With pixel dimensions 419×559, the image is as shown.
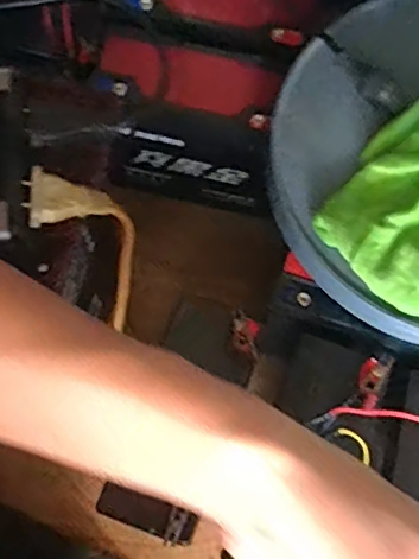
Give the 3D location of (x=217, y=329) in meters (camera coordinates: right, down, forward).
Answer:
(0.007, 0.039, 0.510)

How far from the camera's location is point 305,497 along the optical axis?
222 mm

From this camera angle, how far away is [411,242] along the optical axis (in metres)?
0.458

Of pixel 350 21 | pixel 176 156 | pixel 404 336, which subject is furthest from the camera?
pixel 176 156

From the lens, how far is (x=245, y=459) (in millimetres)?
227

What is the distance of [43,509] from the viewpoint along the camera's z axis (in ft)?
2.052

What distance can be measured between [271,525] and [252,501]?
1.0 centimetres

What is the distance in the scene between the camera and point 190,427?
0.749 ft

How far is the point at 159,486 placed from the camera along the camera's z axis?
0.240 m

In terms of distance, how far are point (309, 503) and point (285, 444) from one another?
0.021 metres

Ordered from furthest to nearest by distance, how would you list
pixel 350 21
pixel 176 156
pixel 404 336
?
pixel 176 156, pixel 350 21, pixel 404 336

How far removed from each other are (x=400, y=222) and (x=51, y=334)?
1.009 ft

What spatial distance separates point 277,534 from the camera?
229mm

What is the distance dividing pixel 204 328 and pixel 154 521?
146 millimetres

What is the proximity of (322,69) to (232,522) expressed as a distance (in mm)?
391

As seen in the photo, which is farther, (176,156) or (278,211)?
(176,156)

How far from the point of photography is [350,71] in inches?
20.45

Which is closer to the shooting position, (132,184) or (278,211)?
(278,211)

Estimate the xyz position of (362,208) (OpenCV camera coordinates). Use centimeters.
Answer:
(11.2, -5.1, 48.3)

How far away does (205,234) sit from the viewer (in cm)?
69.7

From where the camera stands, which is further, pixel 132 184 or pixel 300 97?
pixel 132 184

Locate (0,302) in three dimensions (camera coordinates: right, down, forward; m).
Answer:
(-0.072, 0.008, 0.229)

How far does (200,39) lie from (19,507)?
46.5 cm
